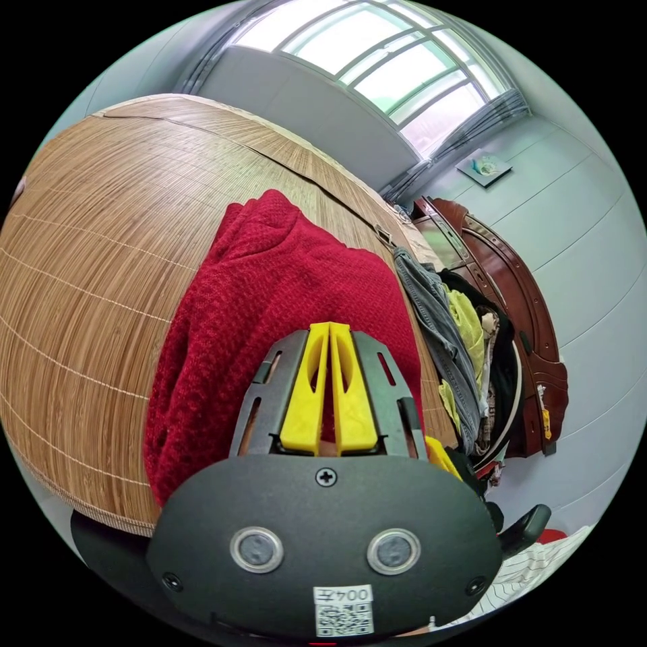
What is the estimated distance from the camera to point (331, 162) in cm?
107.4

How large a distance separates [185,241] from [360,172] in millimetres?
2530

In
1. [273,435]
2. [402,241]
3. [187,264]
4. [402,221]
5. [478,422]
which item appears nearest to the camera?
[273,435]

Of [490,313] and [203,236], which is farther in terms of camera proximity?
[490,313]

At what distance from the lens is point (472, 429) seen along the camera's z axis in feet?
1.448

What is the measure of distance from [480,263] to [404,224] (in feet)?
2.530

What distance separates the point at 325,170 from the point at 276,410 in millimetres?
1138

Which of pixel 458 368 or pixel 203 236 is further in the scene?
pixel 458 368

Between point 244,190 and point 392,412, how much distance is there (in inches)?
18.21

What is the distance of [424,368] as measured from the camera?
0.472m

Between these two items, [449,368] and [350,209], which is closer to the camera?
[449,368]

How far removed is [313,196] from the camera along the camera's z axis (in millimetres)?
518

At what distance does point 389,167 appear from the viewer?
5.883 ft

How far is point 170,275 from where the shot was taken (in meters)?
0.169

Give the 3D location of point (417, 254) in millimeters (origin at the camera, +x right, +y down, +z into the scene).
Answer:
(664, -535, 1218)

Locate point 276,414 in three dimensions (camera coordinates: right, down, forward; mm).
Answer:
(-19, 33, 69)

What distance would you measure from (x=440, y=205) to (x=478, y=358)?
6.650 ft

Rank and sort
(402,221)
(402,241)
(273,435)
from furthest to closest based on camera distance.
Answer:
(402,221) > (402,241) > (273,435)

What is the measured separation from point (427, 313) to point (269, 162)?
28.23 inches

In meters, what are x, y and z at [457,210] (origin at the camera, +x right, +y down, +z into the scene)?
(1.420, -1.263, 1.501)

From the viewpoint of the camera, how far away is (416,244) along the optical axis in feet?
4.441

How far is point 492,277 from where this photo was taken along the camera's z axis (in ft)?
3.751

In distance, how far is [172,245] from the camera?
7.12 inches
